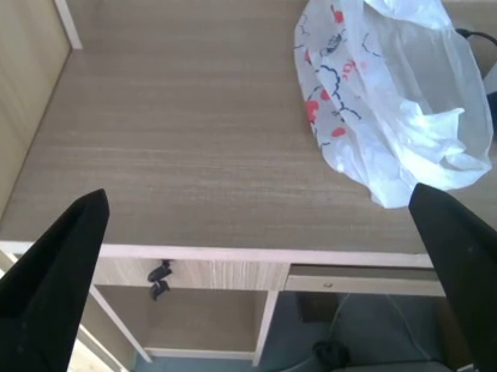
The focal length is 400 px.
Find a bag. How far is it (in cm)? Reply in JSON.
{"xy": [389, 102], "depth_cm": 34.8}
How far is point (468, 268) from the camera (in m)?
0.097
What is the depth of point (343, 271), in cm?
48.0
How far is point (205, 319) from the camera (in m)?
0.949
